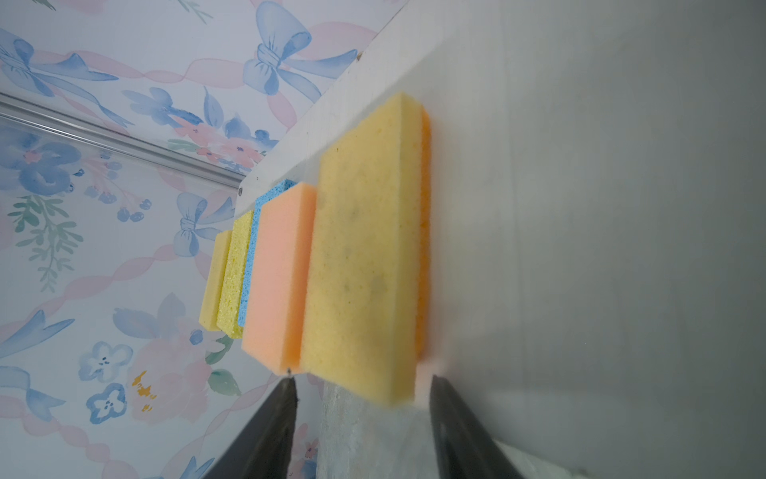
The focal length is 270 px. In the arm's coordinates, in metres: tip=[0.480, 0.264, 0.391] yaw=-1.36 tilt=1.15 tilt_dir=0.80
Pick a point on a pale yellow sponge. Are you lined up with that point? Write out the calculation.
Pale yellow sponge: at (357, 350)
Going straight down, the gripper lands at: (372, 391)
Error right in the image ≈ -0.007 m
Error up in the image ≈ 0.013 m
Image right, in the arm's axes = (cos(yaw), sin(yaw)) = (cos(-1.36), sin(-1.36)) = (0.209, -0.978)
Image up, in the arm's axes = (-sin(yaw), cos(yaw)) = (0.978, 0.209)
Move = error right × image right + error up × image up = -0.007 × (0.209, -0.978) + 0.013 × (0.978, 0.209) = (0.011, 0.010) m
Goal = tip + move = (0.480, 0.264) + (0.011, 0.010) = (0.491, 0.274) m
Distance to move = √(0.011² + 0.010²) = 0.015 m
Lined up (within 0.02 m)? 0.015 < 0.02, so yes
